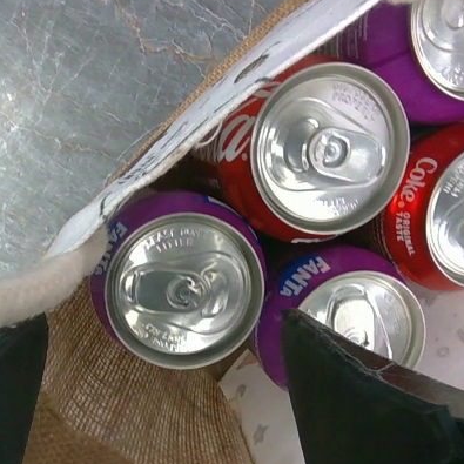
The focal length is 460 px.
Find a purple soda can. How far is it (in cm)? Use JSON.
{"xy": [179, 280], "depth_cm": 15.1}
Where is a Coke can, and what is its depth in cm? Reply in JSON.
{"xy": [309, 156], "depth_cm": 14.7}
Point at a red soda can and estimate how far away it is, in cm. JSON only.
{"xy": [461, 227], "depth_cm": 15.9}
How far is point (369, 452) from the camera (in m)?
0.087
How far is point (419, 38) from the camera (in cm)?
14.3
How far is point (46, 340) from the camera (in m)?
0.154
